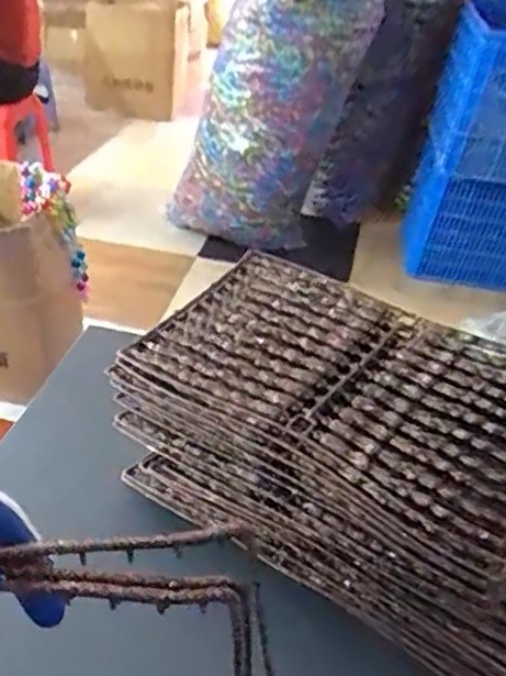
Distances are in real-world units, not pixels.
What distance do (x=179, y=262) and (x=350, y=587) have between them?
204.4cm

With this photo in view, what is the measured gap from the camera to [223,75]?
251.2 centimetres

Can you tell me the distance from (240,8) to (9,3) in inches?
28.70

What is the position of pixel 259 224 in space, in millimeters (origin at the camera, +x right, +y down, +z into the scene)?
(7, -378, 2621)

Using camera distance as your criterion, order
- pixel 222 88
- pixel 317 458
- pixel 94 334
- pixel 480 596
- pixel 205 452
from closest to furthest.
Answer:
pixel 480 596, pixel 317 458, pixel 205 452, pixel 94 334, pixel 222 88

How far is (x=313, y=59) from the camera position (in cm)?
238.3

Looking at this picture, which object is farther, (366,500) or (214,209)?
(214,209)

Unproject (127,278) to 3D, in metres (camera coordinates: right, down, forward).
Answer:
(-0.441, -0.195, 2.437)

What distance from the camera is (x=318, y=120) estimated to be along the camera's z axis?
96.80 inches

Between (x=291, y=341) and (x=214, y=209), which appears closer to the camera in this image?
(x=291, y=341)

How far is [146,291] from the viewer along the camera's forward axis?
2406 millimetres

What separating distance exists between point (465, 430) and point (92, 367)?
0.512 meters

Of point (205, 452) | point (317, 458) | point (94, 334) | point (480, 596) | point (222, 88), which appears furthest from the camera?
point (222, 88)

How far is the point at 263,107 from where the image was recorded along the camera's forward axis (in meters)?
2.431

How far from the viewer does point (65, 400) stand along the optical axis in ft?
3.015

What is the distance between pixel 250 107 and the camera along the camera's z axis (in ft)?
8.067

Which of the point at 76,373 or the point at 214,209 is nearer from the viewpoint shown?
the point at 76,373

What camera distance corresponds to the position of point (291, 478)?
1.818 ft

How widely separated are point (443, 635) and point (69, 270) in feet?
4.905

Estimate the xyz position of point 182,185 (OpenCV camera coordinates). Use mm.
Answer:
(-281, -550, 2756)

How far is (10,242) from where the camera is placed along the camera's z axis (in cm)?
168.3

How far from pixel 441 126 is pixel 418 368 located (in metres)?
2.339

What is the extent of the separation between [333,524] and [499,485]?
123mm
